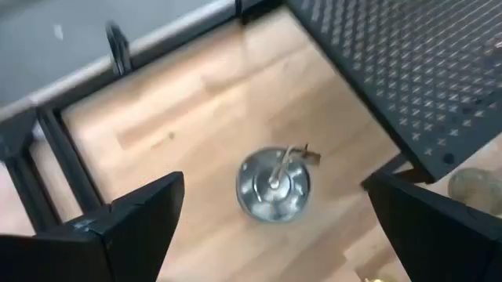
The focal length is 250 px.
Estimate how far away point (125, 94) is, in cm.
39.4
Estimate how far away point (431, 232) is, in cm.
7.2
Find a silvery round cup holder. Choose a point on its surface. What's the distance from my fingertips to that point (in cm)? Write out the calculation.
Where the fingertips would meet: at (276, 188), depth ≈ 11.0 cm
Silvery round cup holder: at (273, 185), depth ≈ 30.6 cm
Forward = object depth - fingertip depth = 30.6 - 11.0 = 19.6 cm
Right of the fingertips ≈ 1.4 cm
Down from the fingertips ≈ 3.1 cm
Total distance = sqrt(forward^2 + right^2 + down^2) = sqrt(19.6^2 + 1.4^2 + 3.1^2) = 19.9 cm
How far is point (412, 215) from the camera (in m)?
0.079
